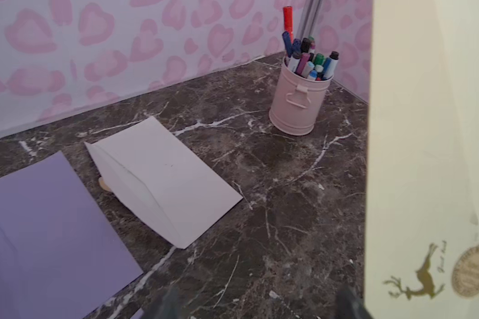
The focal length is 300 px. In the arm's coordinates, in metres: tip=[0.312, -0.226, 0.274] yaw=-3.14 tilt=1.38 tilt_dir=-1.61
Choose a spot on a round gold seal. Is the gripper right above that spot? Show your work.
Round gold seal: at (474, 269)
Where the gripper would land: below the picture
Error right in the picture ≈ 0.096 m
Error up in the picture ≈ 0.024 m
Picture right, in the arm's axes = (cos(yaw), sin(yaw)) = (cos(-3.14), sin(-3.14)) = (-1.000, -0.002)
Picture up, in the arm's axes = (-sin(yaw), cos(yaw)) = (0.002, -1.000)
Move = error right · picture right + error up · picture up = 0.096 · (-1.000, -0.002) + 0.024 · (0.002, -1.000) = (-0.096, -0.024) m
Target = tip + move = (0.312, -0.226) + (-0.096, -0.024) = (0.216, -0.250) m
Distance to move = √((-0.096)² + (-0.024)²) = 0.099 m
Lined up (within 0.02 m)? 0.099 ≥ 0.02, so no
